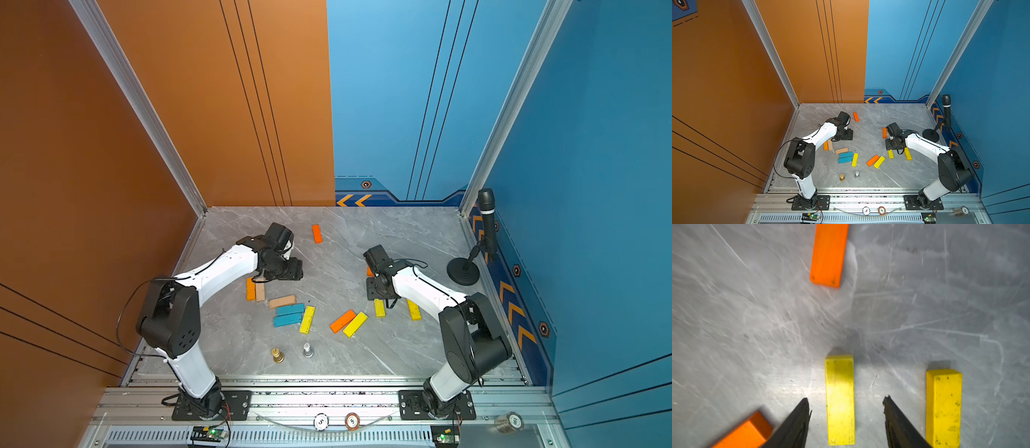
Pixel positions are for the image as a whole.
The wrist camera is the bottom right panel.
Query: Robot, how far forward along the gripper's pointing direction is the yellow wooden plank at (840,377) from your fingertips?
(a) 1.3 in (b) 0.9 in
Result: a
